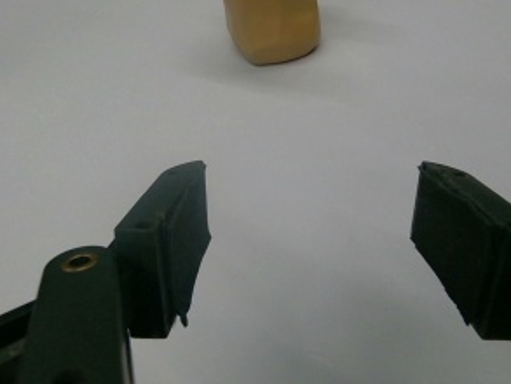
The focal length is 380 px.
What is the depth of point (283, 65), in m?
0.288
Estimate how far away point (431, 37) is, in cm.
28.6
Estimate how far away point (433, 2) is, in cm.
32.4
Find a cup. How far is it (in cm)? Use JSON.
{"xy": [269, 13], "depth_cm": 26.1}
